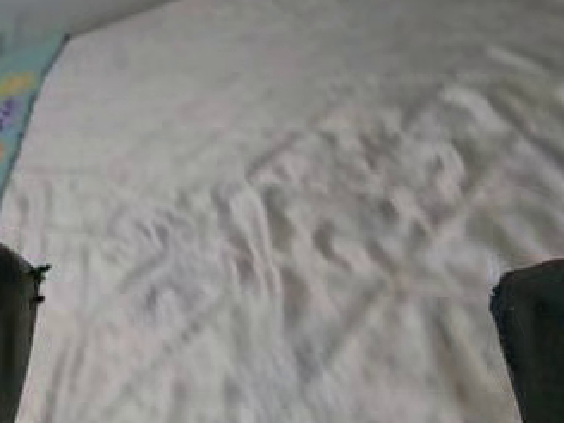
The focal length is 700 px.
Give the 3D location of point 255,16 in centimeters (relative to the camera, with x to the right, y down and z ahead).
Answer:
(-4.2, -28.9, 106.2)

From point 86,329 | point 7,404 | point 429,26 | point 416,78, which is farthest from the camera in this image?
point 429,26

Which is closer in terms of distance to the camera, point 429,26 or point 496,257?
point 496,257

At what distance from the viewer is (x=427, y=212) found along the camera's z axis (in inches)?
19.22

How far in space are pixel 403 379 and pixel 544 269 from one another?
27.2cm

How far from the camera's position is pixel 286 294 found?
0.45 meters

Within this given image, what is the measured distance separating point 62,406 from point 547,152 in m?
0.37

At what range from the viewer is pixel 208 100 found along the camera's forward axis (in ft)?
2.66

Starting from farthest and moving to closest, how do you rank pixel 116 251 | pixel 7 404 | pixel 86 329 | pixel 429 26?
pixel 429 26
pixel 116 251
pixel 86 329
pixel 7 404

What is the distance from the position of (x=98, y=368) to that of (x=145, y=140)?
0.38m

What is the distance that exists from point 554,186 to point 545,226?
4.5cm

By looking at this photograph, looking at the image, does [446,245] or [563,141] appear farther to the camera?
[563,141]

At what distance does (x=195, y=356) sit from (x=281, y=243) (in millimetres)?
119

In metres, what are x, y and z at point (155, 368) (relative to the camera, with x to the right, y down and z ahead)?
(-0.078, 0.097, 0.422)

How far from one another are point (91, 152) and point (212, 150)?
18.1cm

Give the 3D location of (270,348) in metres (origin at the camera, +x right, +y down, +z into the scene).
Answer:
(-0.007, 0.081, 0.410)

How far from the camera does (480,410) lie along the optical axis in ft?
1.09

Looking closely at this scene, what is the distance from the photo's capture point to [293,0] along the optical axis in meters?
1.07

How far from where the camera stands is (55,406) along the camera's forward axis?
0.42 m

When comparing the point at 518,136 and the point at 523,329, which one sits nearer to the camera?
the point at 523,329

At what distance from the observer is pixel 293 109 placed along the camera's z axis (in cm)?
71.1

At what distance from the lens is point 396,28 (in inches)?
32.69

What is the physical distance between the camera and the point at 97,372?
1.423ft
